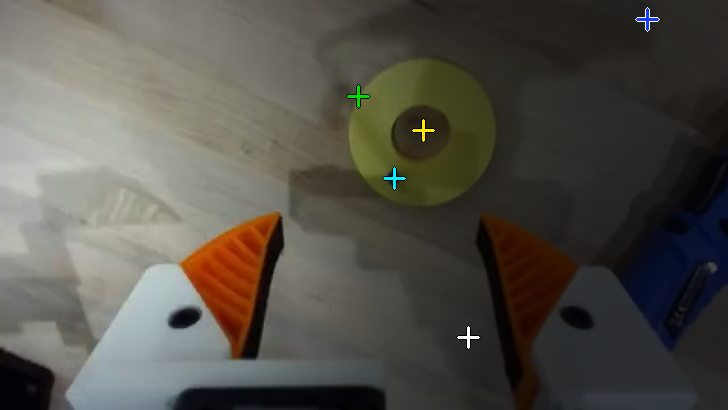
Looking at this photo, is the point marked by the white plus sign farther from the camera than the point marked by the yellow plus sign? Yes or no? yes
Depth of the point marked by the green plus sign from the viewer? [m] 0.264
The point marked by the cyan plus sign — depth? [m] 0.262
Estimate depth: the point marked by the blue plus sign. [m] 0.237
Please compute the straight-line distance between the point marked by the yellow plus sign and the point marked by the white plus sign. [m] 0.160
